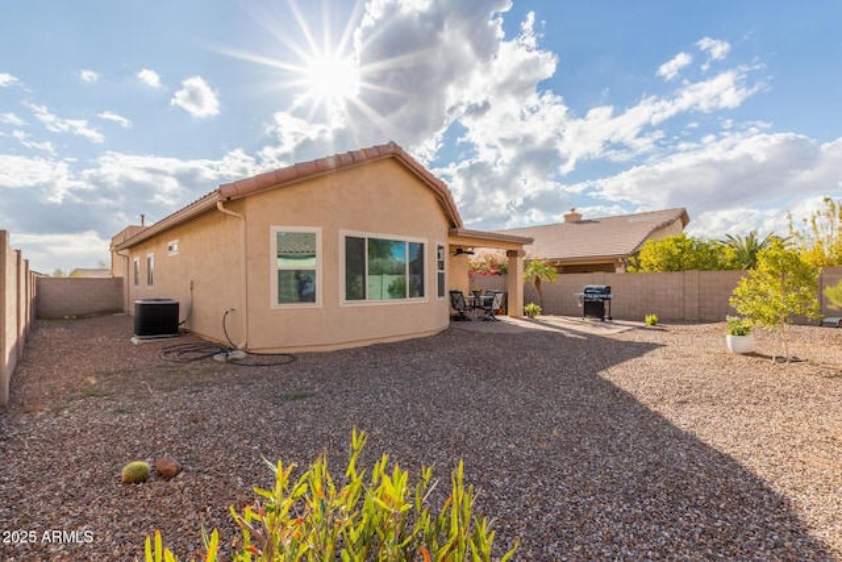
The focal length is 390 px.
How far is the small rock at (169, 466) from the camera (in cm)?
304.1
